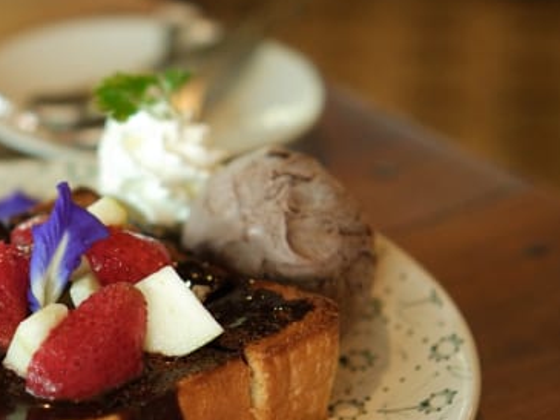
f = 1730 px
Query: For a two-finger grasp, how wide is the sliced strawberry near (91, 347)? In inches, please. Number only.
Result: 1.0
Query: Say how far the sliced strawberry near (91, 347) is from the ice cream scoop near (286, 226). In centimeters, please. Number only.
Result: 10.4
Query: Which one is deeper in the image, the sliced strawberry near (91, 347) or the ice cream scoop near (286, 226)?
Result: ice cream scoop
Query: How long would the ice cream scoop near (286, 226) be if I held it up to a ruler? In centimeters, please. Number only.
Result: 6.1
